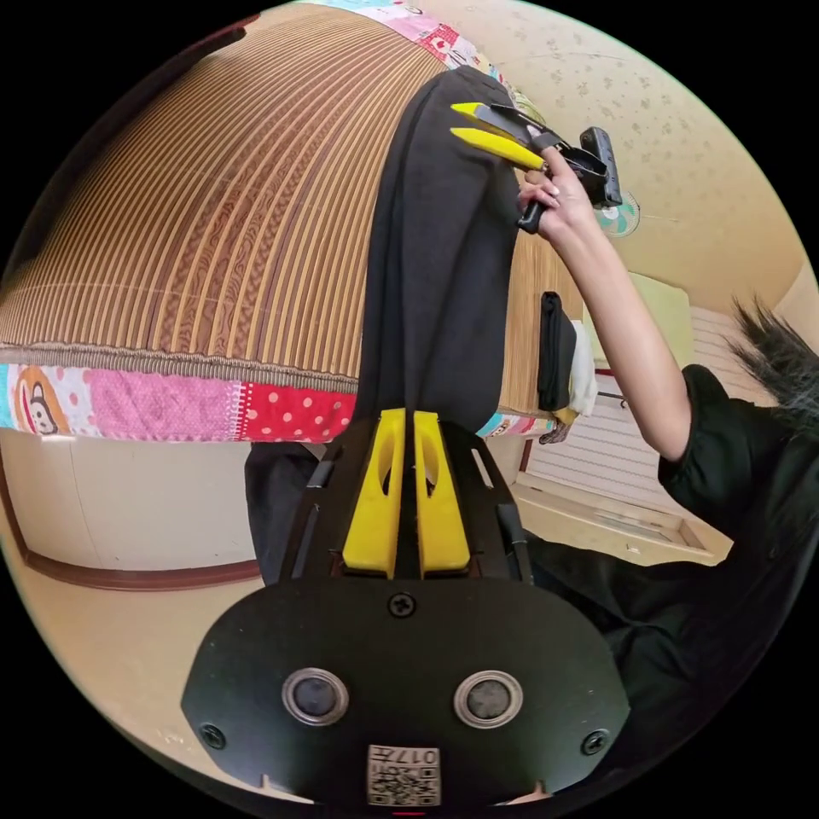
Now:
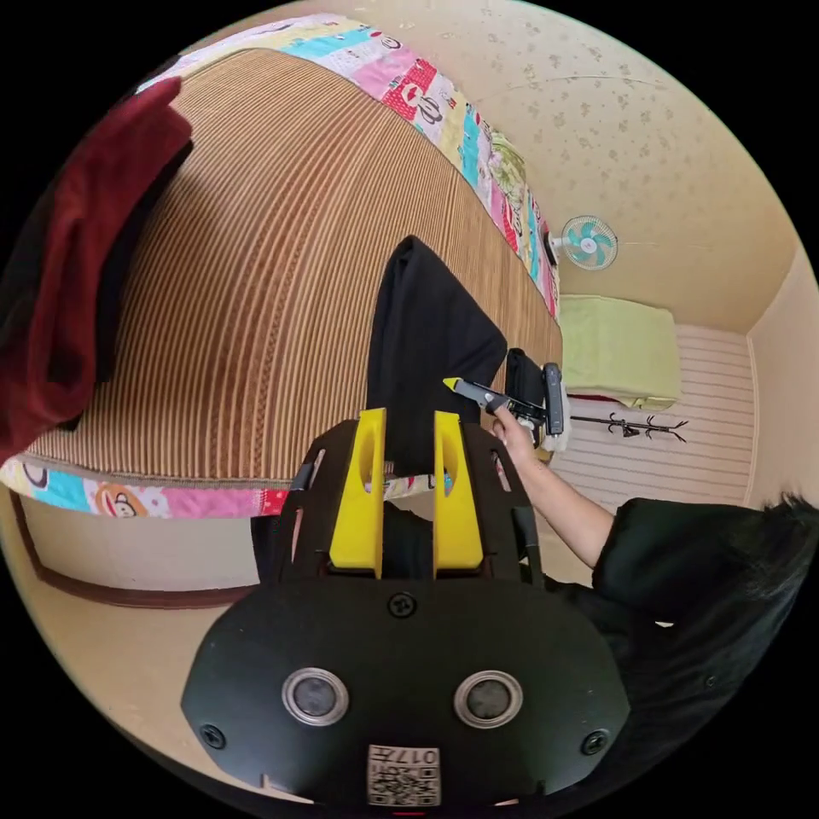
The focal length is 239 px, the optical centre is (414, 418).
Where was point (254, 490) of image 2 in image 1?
[231, 384]
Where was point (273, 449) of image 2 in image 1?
[272, 313]
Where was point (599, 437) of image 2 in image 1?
[611, 413]
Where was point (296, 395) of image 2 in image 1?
[320, 243]
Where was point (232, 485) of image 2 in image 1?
[194, 368]
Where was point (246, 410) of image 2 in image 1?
[241, 249]
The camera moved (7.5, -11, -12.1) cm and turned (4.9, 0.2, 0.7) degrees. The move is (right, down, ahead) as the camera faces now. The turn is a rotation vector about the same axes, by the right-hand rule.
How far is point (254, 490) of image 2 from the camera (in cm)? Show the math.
Match in image 1: (231, 384)
Lens distortion: too large to triangulate
Depth: about 27.5 cm
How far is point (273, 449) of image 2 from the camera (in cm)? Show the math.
Match in image 1: (272, 313)
Lens distortion: too large to triangulate
Depth: about 28.9 cm
